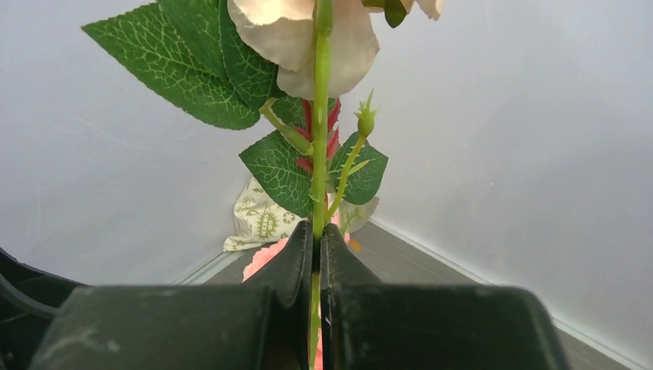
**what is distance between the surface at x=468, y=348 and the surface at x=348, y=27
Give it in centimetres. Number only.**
9

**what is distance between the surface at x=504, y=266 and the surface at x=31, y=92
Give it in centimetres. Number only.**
87

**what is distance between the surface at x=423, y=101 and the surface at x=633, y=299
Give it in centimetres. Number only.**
49

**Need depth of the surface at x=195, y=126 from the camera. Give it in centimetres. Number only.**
67

